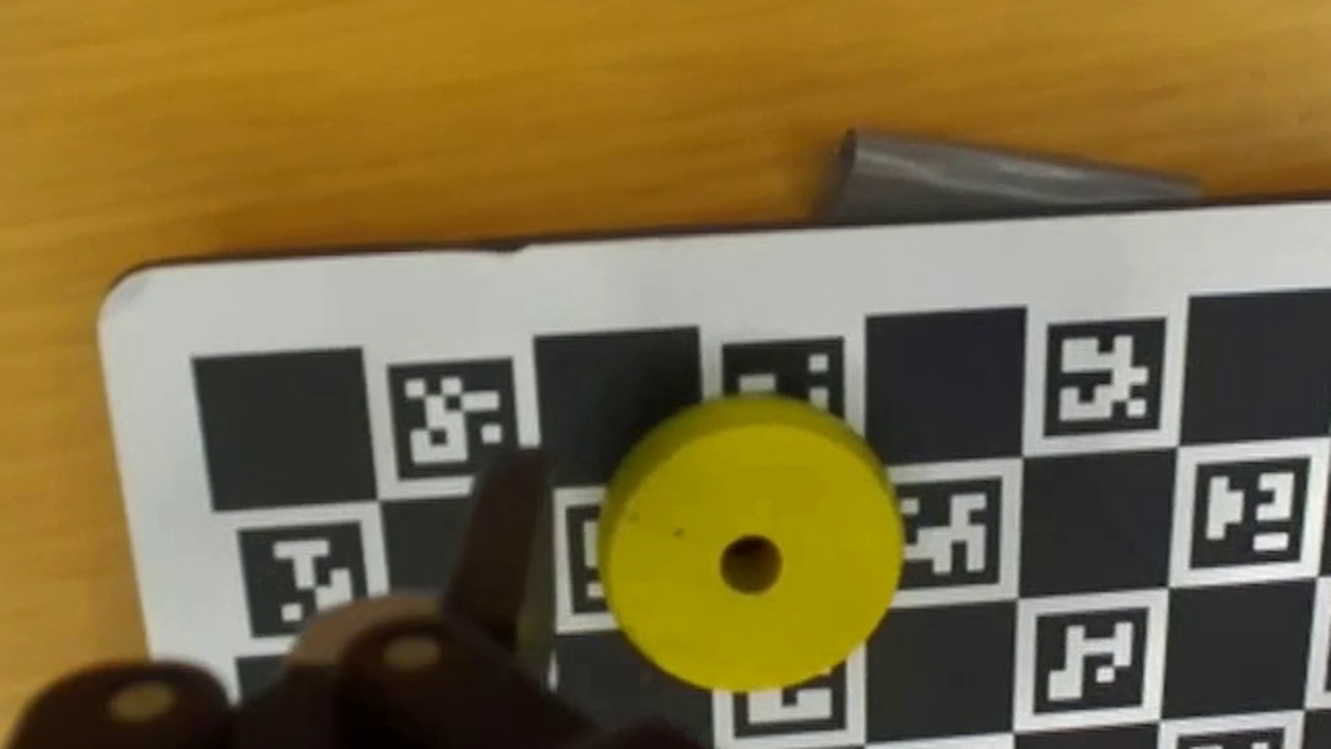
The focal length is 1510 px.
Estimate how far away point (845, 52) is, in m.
0.195
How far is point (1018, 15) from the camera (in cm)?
19.6
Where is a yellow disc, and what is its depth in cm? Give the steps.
Location: (758, 498)
Opposite edges: (627, 637), (872, 453)
Size in pixels = √((872 - 627)² + (637 - 453)²) = 306 px
Real size ≈ 3.7 cm
Depth = focal length × real size / size in pixels = 1510 × 3.7 / 306 = 18.3 cm
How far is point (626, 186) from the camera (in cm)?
19.7
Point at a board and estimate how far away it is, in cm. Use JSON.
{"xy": [1098, 520], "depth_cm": 19.3}
